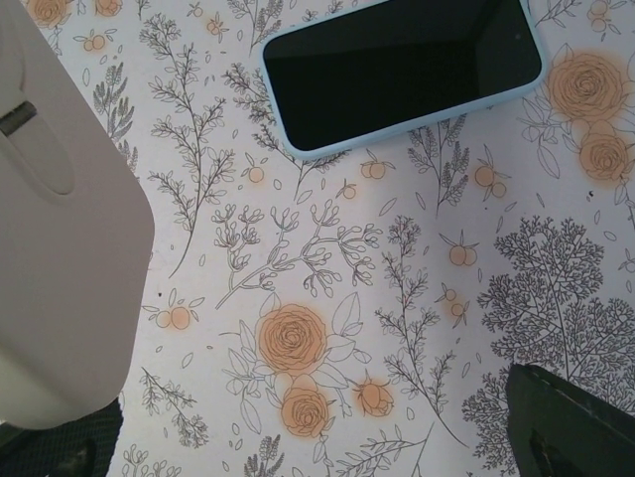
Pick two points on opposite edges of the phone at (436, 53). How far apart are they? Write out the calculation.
Actual span ≈ 15.1 cm
Edges: (271, 102), (532, 25)
Apparent span = √((532 − 271)² + (102 − 25)²) = 272 px
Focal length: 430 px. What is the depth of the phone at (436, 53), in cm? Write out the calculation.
Depth = focal length × actual span ÷ apparent span = 430 × 15.1 ÷ 272 = 23.9 cm
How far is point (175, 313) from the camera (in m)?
0.25
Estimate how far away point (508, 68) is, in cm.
23.2
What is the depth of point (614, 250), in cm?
23.3
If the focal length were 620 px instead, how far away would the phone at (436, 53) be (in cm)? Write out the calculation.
Depth = focal length × actual span ÷ apparent span = 620 × 15.1 ÷ 272 = 34.4 cm
